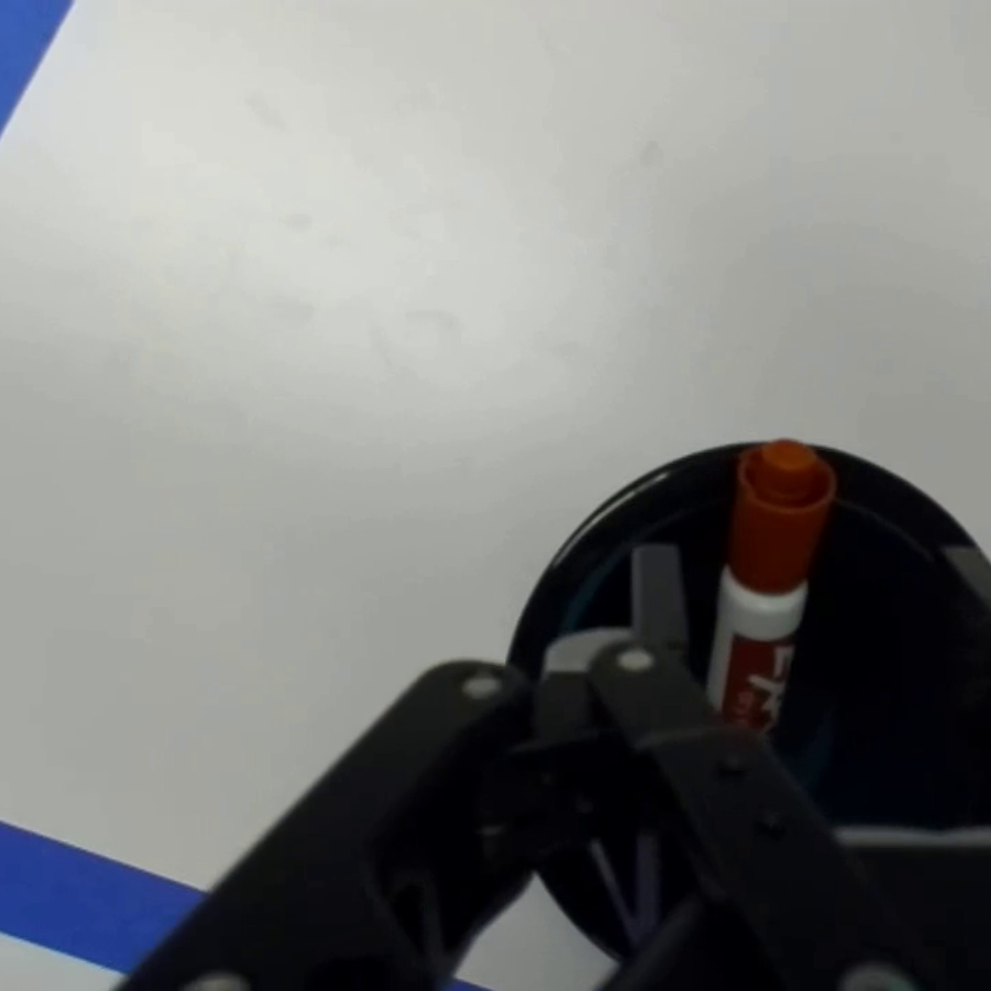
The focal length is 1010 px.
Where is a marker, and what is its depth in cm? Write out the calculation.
Pixel: (783, 472)
Endpoints: (722, 577), (806, 590)
Span in the image = √((806 − 722)² + (590 − 577)²) = 85 px
Actual span ≈ 1.6 cm
Depth = focal length × actual span / span in the image = 1010 × 1.6 / 85 = 19.0 cm
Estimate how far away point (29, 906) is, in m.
0.250
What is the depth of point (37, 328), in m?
0.266
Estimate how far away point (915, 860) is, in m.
0.093
